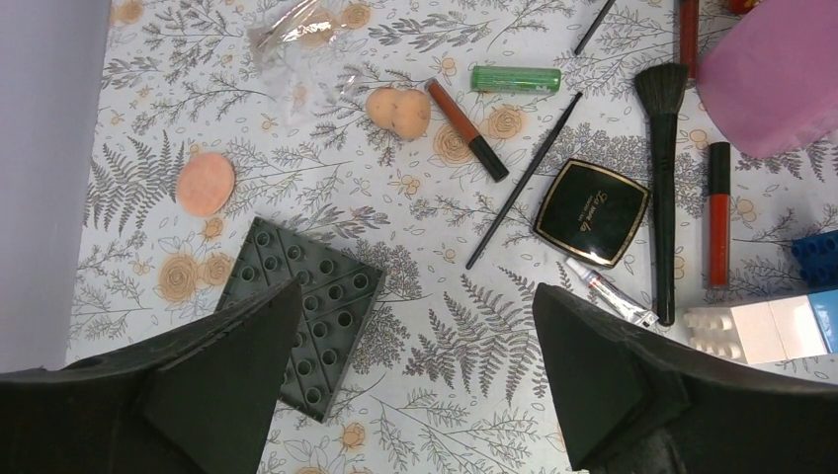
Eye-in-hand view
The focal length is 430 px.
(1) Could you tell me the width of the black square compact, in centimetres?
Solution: 7 cm
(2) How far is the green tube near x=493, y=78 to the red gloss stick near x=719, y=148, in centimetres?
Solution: 17 cm
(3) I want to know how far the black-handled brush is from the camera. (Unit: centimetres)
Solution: 31 cm
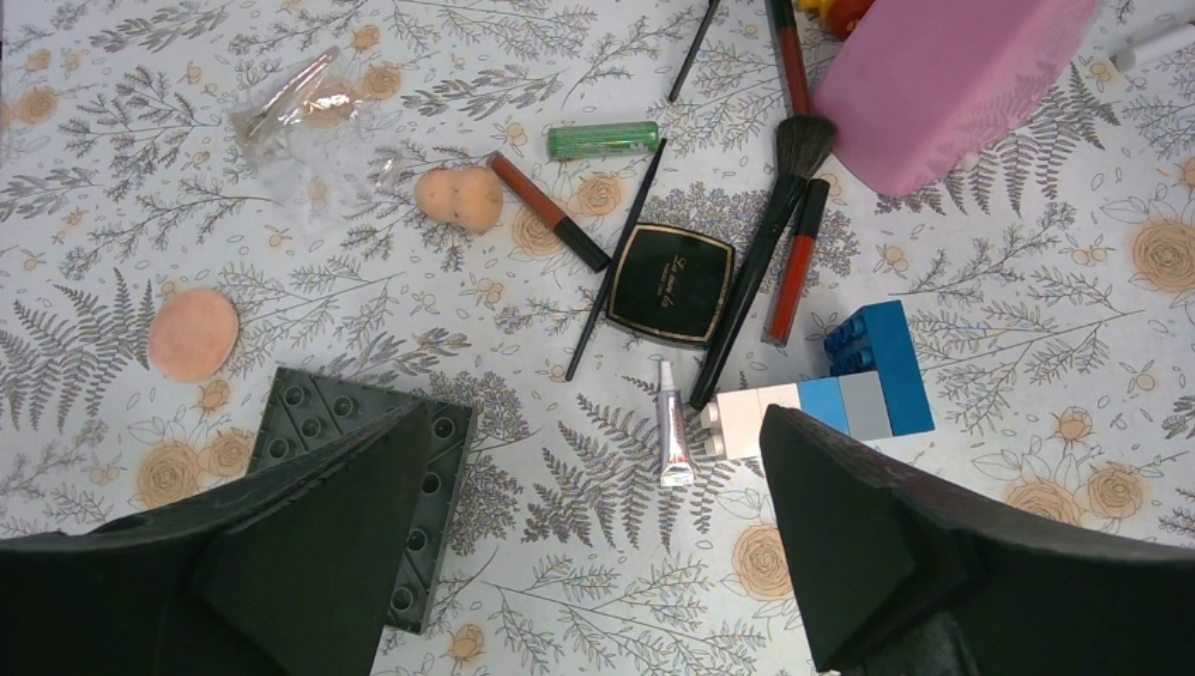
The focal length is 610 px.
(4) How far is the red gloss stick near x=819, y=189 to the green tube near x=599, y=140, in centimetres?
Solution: 14 cm
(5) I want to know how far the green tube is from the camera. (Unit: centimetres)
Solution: 37 cm
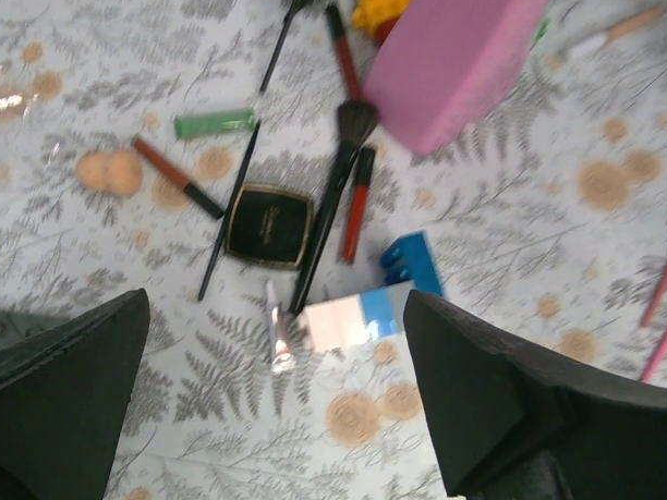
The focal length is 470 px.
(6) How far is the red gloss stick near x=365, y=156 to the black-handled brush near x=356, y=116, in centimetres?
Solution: 4 cm
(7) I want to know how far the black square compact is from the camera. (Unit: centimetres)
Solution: 38 cm
